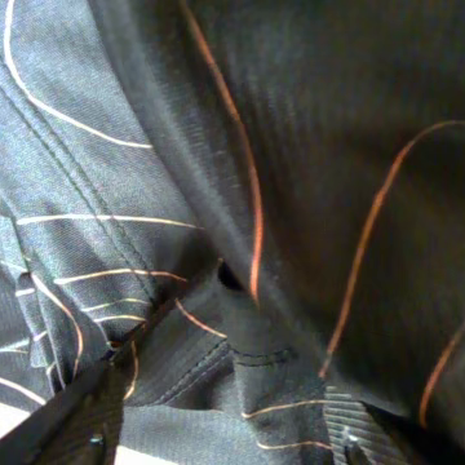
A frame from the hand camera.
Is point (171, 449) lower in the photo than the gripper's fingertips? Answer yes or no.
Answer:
yes
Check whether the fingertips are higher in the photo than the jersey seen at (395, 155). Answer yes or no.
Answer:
no
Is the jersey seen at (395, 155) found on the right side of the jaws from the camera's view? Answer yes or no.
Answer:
yes
